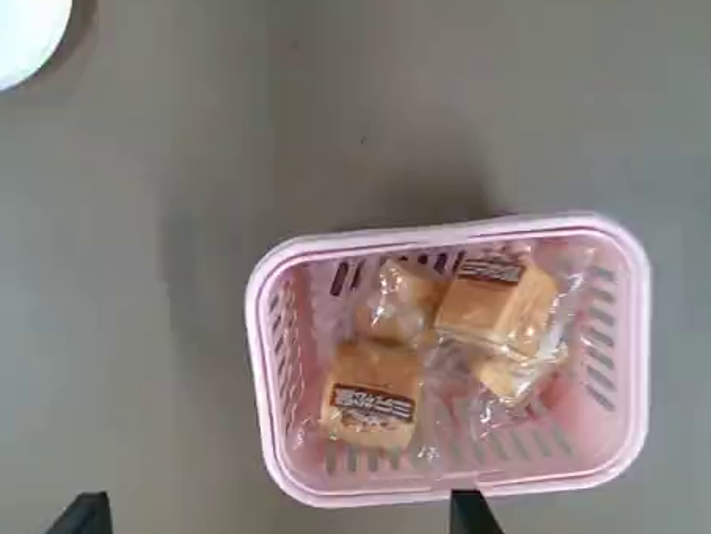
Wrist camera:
Input: Depth to the surface at [457, 300], please. Answer in a sentence.
Output: Seen from the camera, the surface at [457, 300] lies at a depth of 497 mm.
Input: How far away from the viewer does the surface at [636, 508] sit? Answer in a sentence.
Output: The photo places the surface at [636, 508] at a depth of 613 mm.
Input: Which one is farther, camera-wise: the surface at [383, 247] or the surface at [664, 520]? Answer in a sentence.
Output: Between the surface at [383, 247] and the surface at [664, 520], the more distant from the lens is the surface at [664, 520].
